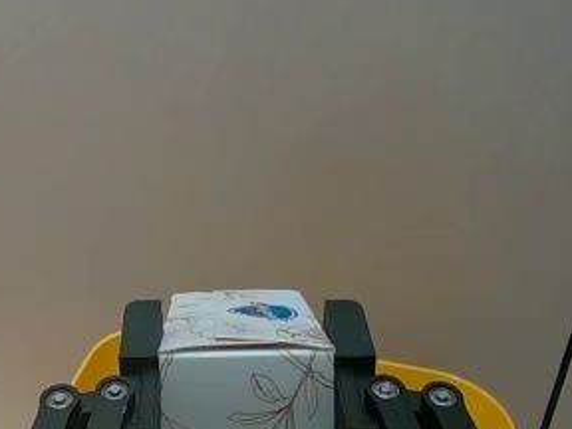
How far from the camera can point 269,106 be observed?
36.3cm

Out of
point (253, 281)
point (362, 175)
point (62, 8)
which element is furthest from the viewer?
point (253, 281)

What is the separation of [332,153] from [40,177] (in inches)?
5.71

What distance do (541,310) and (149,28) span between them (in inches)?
9.32

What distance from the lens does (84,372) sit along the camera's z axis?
1.193ft

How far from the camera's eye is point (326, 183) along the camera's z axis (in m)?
0.38

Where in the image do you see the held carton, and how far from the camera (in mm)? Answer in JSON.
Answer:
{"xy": [245, 398], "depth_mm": 159}

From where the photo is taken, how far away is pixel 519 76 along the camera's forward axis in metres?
0.36

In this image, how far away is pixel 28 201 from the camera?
387mm

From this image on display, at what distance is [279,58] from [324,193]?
7.0cm

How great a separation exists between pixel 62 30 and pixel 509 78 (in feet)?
0.67

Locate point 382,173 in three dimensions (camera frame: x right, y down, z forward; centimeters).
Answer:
(4.5, -2.0, 37.7)

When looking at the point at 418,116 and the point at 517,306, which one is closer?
the point at 418,116

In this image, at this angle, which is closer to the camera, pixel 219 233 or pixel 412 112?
pixel 412 112

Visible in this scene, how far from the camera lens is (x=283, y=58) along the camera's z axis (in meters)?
0.35

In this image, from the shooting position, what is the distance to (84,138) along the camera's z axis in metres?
0.37

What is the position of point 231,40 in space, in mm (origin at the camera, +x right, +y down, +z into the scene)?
(-25, -79, 350)

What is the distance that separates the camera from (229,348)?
0.16 m
